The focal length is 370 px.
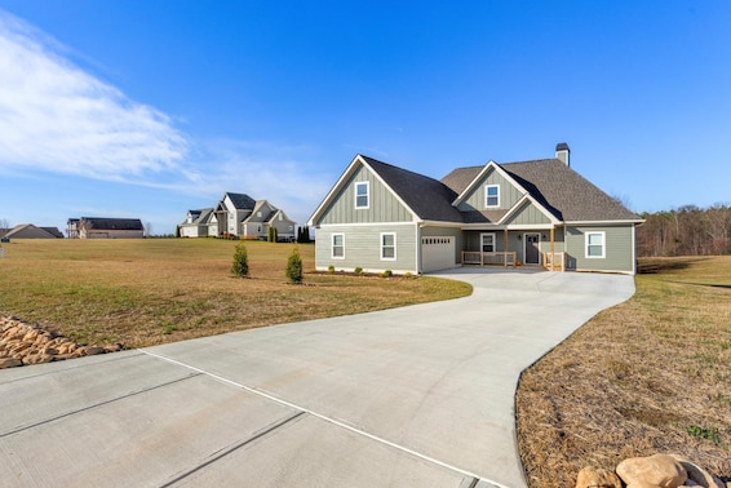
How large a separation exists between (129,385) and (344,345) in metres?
3.01

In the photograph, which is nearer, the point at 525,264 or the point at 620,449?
the point at 620,449

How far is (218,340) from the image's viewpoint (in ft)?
21.4

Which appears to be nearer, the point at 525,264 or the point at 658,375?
the point at 658,375

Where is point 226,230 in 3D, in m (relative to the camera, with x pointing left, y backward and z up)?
(23.33, -62.01, 2.26)

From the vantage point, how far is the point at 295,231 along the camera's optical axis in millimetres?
63973

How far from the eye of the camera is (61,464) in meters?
2.81

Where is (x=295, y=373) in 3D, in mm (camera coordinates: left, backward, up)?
(909, -4797, -1666)

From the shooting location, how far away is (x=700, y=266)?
27661 mm

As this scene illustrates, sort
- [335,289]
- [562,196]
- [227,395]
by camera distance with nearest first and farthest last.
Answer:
[227,395]
[335,289]
[562,196]

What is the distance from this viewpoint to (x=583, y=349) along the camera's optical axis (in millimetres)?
6045

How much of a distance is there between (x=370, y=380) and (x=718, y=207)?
5517 centimetres

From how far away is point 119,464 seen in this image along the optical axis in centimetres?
283

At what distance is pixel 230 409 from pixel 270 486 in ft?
4.40

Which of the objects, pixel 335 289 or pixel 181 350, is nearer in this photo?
pixel 181 350

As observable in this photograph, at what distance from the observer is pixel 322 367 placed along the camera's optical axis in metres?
5.06

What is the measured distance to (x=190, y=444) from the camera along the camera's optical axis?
3099 millimetres

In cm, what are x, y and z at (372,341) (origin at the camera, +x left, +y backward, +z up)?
(-11, -643, -167)

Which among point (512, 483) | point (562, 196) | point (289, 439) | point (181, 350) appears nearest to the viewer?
point (512, 483)

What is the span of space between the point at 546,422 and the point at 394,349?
8.77 feet

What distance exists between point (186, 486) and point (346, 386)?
6.75 ft

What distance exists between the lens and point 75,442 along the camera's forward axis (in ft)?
10.3

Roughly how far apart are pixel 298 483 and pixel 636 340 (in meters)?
6.57
